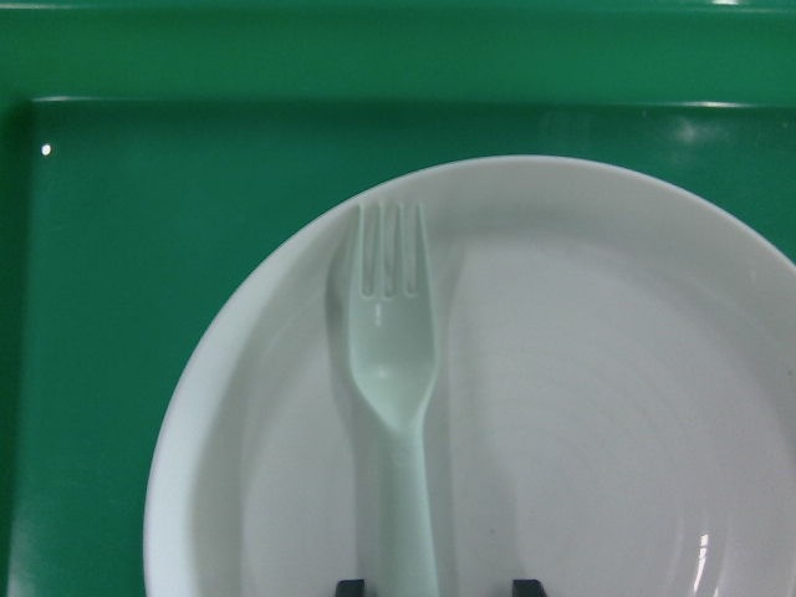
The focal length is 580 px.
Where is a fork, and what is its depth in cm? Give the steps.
Position in the image: (391, 314)
Opposite edges: (359, 400), (430, 400)
Span in pixels = 430 - 359 = 71 px
Physical span ≈ 1.8 cm
Distance from the camera = focal length * physical span / span in pixels = 580 * 1.8 / 71 = 14.7 cm
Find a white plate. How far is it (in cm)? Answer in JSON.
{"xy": [612, 425], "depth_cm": 15.0}
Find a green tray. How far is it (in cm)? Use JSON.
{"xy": [178, 133], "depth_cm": 16.4}
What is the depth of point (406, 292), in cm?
14.8
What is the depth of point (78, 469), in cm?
15.8
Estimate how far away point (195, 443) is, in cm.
14.1
